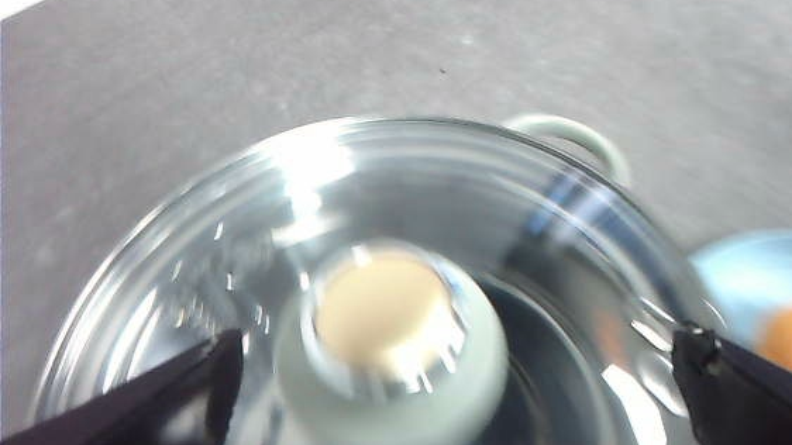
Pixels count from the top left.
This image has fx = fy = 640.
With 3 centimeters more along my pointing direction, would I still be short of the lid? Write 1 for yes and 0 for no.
1
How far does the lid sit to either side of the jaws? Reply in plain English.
Seen from the wrist camera, the lid is offset from the fingertips by 0.2 centimeters left.
